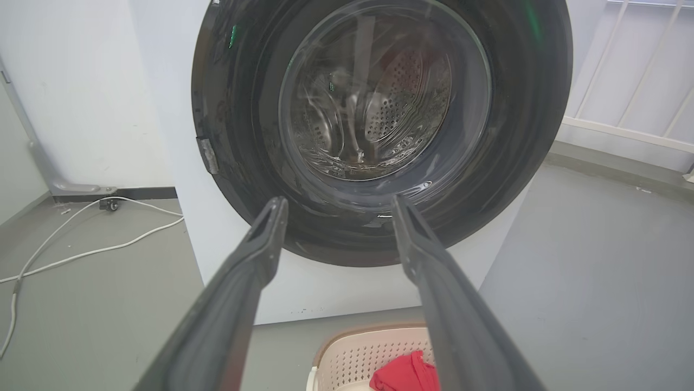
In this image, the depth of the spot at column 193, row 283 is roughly 70.1 cm.
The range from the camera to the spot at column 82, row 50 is 74.6 cm.
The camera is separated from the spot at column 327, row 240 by 44.7 cm.
